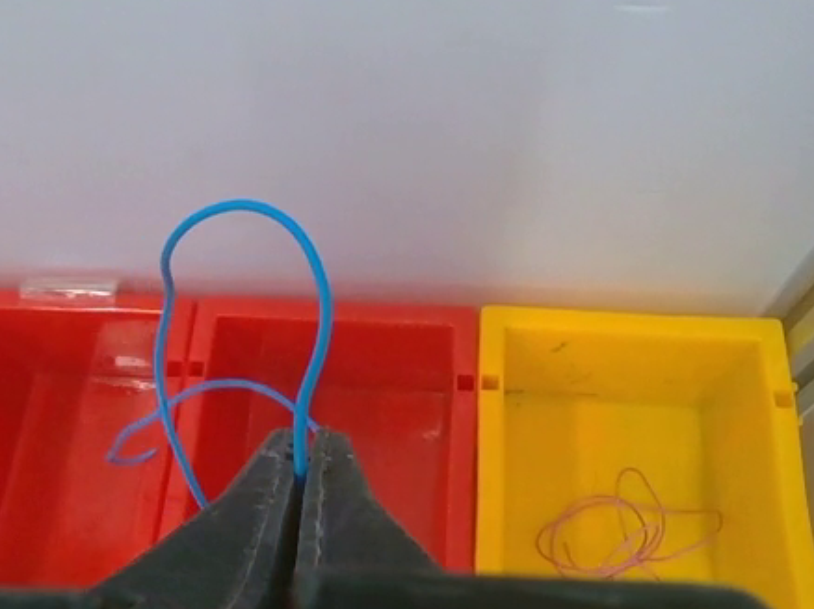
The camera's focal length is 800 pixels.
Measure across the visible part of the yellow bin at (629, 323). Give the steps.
Physical size ≈ 12.2 cm
Opposite edges: (477, 510), (810, 517)
Size in pixels = √((810 − 477)² + (517 − 510)²) = 333 px
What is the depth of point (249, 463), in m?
0.122
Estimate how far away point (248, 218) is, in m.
0.309
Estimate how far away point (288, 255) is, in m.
0.328
